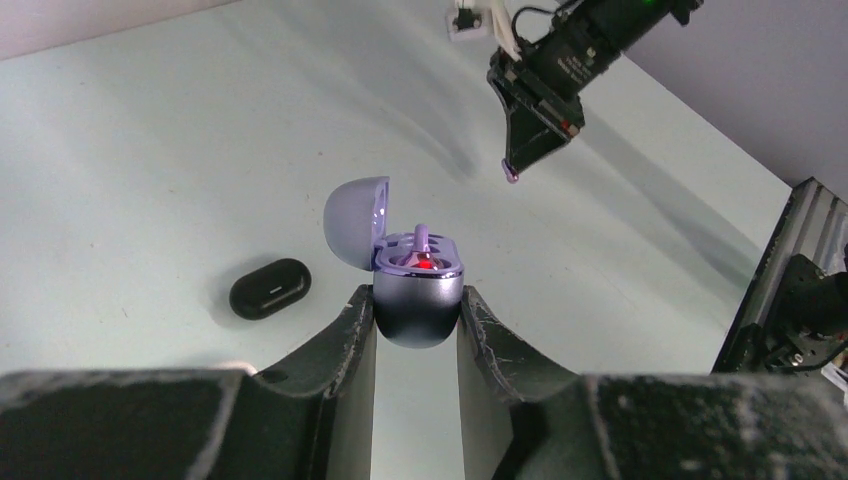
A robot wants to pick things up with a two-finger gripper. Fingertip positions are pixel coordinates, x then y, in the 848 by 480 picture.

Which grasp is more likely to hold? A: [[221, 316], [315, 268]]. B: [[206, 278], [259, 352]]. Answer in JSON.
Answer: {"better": "A", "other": "slips"}

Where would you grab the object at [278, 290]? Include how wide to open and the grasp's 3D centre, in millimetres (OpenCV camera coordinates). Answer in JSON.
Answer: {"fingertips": [[255, 265], [288, 321]], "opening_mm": 59, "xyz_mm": [-132, 44, 365]}

